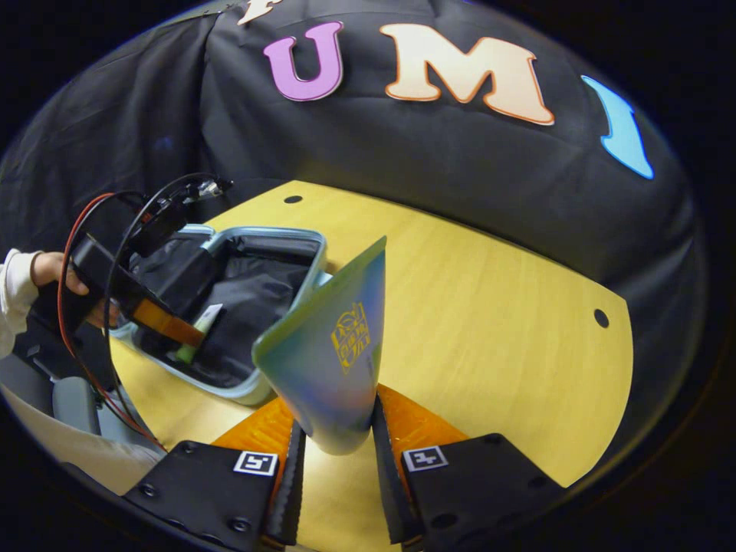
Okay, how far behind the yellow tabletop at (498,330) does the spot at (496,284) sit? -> 7.5 cm
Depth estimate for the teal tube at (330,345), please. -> 7.0 cm
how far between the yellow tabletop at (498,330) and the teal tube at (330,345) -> 35.9 cm
